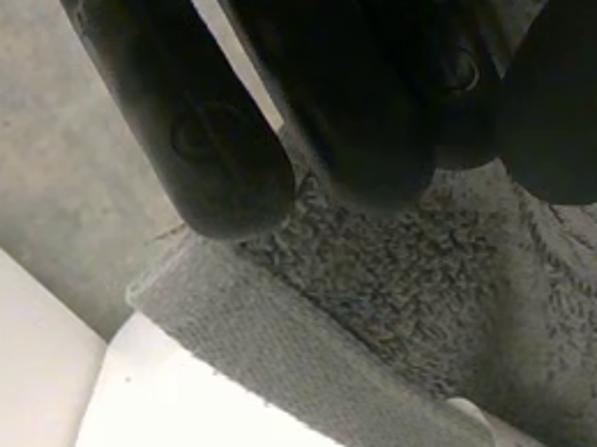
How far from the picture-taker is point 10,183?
0.67 m

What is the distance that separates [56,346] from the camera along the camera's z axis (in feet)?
2.06

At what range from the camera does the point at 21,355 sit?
0.59 m

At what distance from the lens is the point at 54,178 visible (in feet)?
2.20

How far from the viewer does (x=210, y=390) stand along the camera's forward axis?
46.2 centimetres

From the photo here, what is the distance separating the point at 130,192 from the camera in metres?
0.68

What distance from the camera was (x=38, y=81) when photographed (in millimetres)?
649

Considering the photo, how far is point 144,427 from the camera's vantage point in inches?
19.28

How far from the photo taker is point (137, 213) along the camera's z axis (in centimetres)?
68.0
